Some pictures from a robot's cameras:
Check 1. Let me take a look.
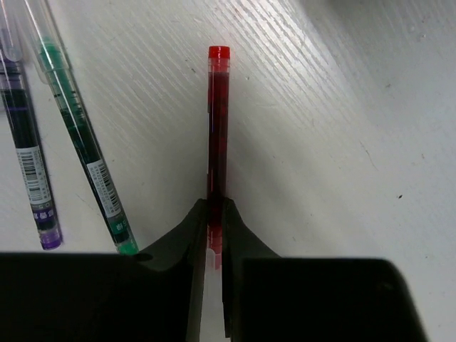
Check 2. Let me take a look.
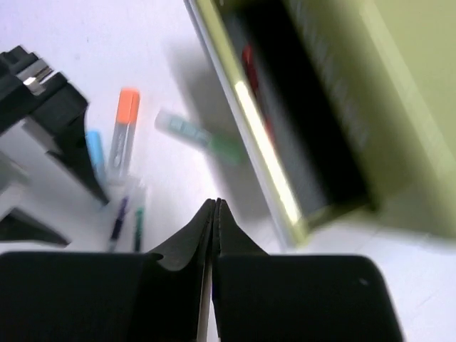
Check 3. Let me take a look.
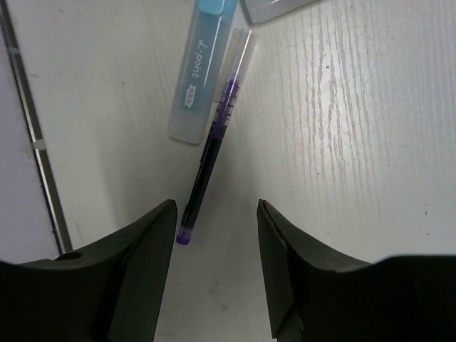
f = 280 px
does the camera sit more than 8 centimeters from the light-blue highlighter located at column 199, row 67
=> Yes
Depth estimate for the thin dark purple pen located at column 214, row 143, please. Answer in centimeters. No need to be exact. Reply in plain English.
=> The distance from the camera to the thin dark purple pen located at column 214, row 143 comes out to 18 centimeters.
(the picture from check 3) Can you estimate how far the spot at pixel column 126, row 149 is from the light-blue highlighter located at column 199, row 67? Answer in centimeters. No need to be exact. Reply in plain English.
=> A straight line from the light-blue highlighter located at column 199, row 67 to the spot at pixel column 126, row 149 would be 7 centimeters long.
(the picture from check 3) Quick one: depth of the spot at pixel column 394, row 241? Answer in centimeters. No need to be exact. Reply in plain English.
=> The spot at pixel column 394, row 241 is at a depth of 18 centimeters.
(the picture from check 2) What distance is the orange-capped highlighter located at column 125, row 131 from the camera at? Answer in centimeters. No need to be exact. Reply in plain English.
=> The distance between the lens and the orange-capped highlighter located at column 125, row 131 is 35 centimeters.
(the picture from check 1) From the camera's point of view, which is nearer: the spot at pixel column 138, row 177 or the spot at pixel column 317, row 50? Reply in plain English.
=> Of the two, the spot at pixel column 138, row 177 and the spot at pixel column 317, row 50, the one nearest the camera is the spot at pixel column 317, row 50.
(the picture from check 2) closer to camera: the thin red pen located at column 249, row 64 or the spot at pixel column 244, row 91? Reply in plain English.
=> In the comparison between the thin red pen located at column 249, row 64 and the spot at pixel column 244, row 91, the closer to the camera is the spot at pixel column 244, row 91.
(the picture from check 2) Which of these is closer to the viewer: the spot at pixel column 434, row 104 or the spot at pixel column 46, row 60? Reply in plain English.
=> The nearer to the camera, of the spot at pixel column 434, row 104 and the spot at pixel column 46, row 60, is the spot at pixel column 434, row 104.
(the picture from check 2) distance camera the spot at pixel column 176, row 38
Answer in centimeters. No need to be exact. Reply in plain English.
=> Measured from the camera, the spot at pixel column 176, row 38 is 37 centimeters away.
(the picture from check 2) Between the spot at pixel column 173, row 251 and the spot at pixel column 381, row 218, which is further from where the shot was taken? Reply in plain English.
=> Between the spot at pixel column 173, row 251 and the spot at pixel column 381, row 218, the one that lies farther from the camera is the spot at pixel column 381, row 218.
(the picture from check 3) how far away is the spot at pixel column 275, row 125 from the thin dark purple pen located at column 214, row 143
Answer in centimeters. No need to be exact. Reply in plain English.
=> The thin dark purple pen located at column 214, row 143 and the spot at pixel column 275, row 125 sit about 4 centimeters from each other.
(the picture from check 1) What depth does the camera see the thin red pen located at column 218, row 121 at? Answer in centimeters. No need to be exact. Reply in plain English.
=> The distance from the camera to the thin red pen located at column 218, row 121 is 13 centimeters.
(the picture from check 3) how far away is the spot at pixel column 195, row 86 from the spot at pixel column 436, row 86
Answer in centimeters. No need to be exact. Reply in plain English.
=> The Euclidean distance from the spot at pixel column 436, row 86 to the spot at pixel column 195, row 86 measures 14 centimeters.
